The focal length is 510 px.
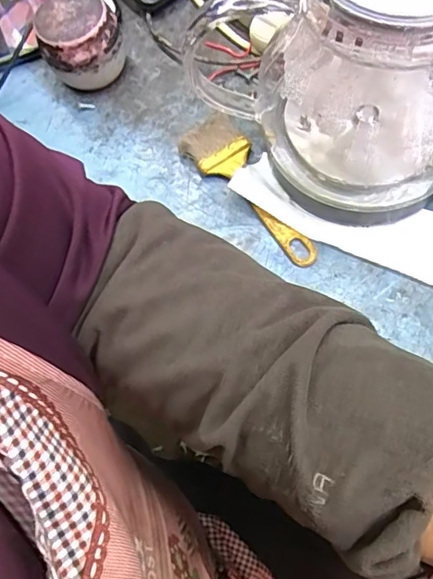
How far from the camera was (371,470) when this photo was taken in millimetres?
203

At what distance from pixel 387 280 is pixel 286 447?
16.6 cm

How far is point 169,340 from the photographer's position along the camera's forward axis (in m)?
0.26

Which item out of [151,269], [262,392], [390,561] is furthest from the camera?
[151,269]

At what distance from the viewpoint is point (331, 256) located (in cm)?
35.8

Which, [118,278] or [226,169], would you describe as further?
[226,169]

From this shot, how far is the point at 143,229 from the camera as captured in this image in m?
0.28

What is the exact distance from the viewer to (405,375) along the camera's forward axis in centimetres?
22.1

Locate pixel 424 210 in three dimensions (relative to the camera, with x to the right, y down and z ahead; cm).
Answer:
(15.2, -5.8, 36.3)

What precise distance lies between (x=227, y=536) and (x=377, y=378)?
374 millimetres

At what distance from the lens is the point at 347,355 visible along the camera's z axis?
23.4 cm

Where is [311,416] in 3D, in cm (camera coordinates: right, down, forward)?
(4.3, 5.7, 22.5)

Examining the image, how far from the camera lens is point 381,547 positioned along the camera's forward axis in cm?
19.8

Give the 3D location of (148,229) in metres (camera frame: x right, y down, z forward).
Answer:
(-0.037, -0.033, 0.284)

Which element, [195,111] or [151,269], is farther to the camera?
[195,111]

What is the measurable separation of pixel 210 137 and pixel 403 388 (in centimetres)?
25.2

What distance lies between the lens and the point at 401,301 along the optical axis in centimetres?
34.2

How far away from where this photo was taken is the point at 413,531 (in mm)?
190

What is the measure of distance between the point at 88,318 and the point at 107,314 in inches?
0.48

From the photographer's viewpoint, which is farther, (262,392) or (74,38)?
(74,38)

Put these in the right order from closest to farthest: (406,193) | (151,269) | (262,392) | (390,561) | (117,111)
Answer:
(390,561) → (262,392) → (151,269) → (406,193) → (117,111)

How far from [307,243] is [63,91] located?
24.6 centimetres

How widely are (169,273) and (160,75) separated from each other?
239 millimetres
